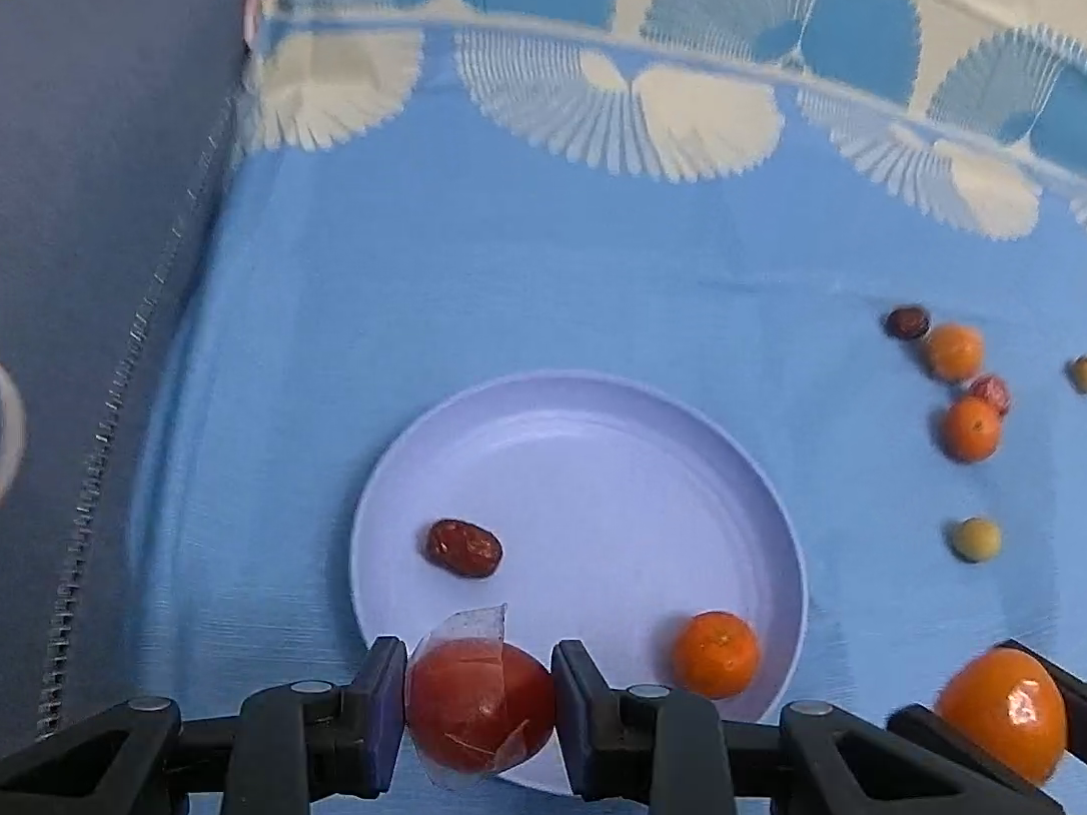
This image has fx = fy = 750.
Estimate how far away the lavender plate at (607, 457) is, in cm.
33.3
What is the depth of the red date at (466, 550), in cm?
31.5
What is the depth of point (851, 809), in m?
0.067
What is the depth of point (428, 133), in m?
0.495
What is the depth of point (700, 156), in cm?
50.4
